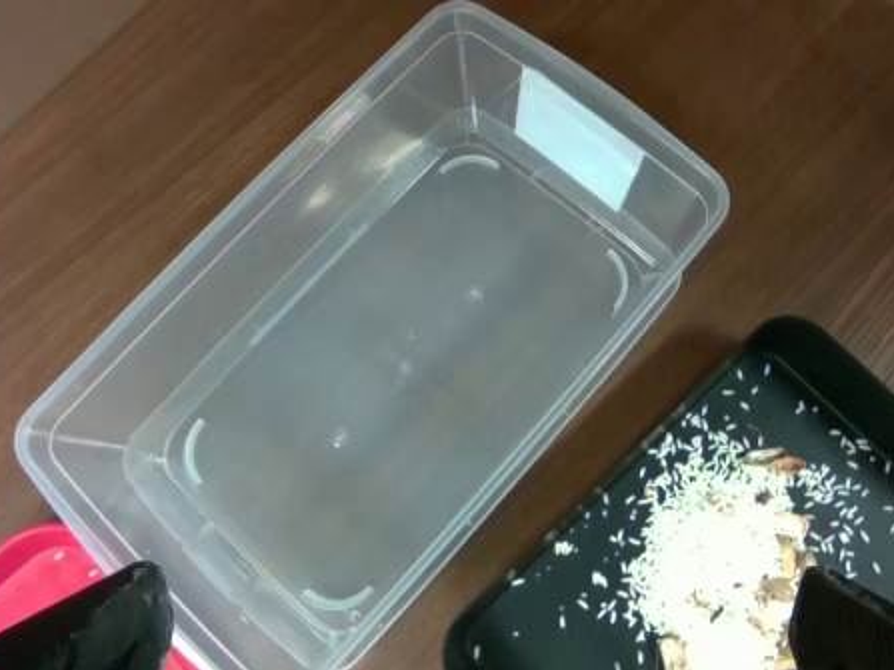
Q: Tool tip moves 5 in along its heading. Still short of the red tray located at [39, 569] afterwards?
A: yes
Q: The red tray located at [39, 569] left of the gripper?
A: yes
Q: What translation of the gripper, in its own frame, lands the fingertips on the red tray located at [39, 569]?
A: left 10.3 in / down 7.9 in / forward 8.7 in
